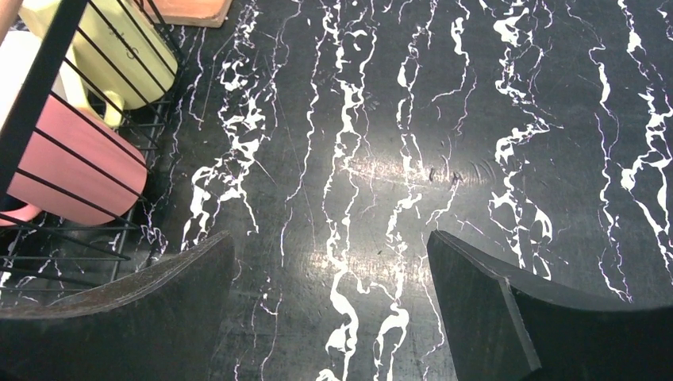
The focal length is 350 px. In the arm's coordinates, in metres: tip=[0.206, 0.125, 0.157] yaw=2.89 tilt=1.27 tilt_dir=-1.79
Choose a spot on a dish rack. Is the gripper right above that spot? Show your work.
Dish rack: pixel (63, 257)
Spot straight below the gripper: (349, 285)
Offset right in the image ~ -0.261 m
Offset up in the image ~ 0.029 m
Image right, in the arm's axes = (cos(yaw), sin(yaw)) = (cos(2.89), sin(2.89)) = (-0.969, 0.249)
Image up, in the arm's axes = (-sin(yaw), cos(yaw)) = (-0.249, -0.969)
Move = offset right * image right + offset up * image up = -0.261 * (-0.969, 0.249) + 0.029 * (-0.249, -0.969) = (0.246, -0.093) m
New position = tip + move = (0.206, 0.125) + (0.246, -0.093) = (0.452, 0.032) m
Distance to move = sqrt(0.246**2 + (-0.093)**2) = 0.263 m
Lined up (within 0.02 m)? 0.263 >= 0.02, so no
